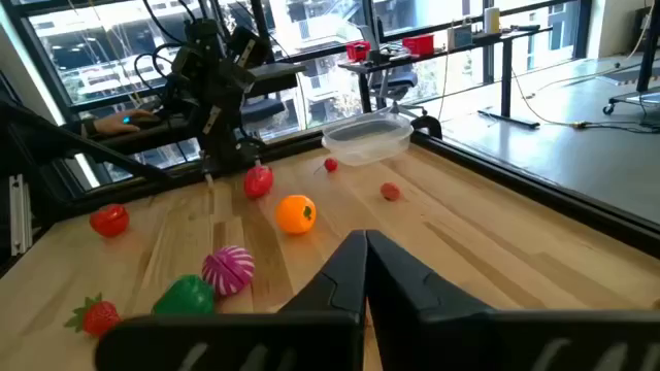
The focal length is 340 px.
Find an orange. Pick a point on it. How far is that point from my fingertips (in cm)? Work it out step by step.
Where the fingertips would meet: pixel (370, 245), depth ≈ 10.9 cm
Orange: pixel (296, 209), depth ≈ 44.2 cm
Ahead = object depth - fingertip depth = 44.2 - 10.9 = 33.3 cm
Right of the fingertips ≈ -6.5 cm
Down from the fingertips ≈ 0.9 cm
Total distance = √(ahead² + right² + down²) = √(33.3² + (-6.5)² + 0.9²) = 33.9 cm
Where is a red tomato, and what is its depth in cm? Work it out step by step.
Location: (108, 221)
Edge pixels: (103, 208), (117, 234)
Span in the image = √((117 - 103)² + (234 - 208)²) = 30 px
Physical span ≈ 4.6 cm
Depth = focal length · physical span / span in the image = 340 · 4.6 / 30 = 52.1 cm
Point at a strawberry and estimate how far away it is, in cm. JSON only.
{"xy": [95, 318], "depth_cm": 34.0}
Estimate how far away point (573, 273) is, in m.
0.307
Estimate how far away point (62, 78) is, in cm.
300.2
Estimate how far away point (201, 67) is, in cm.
57.1
